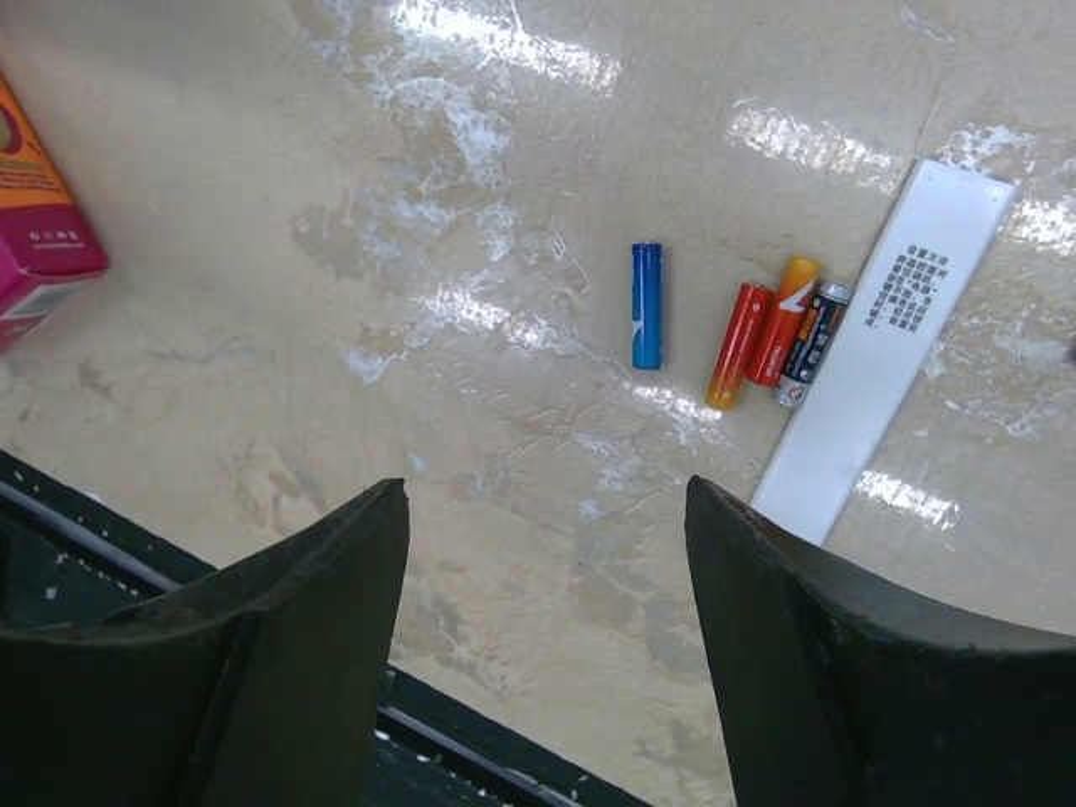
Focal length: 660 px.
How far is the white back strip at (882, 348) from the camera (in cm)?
20.8
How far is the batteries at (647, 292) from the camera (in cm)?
22.2
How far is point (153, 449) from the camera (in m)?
0.330
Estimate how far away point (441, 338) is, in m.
0.263
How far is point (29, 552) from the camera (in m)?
0.379
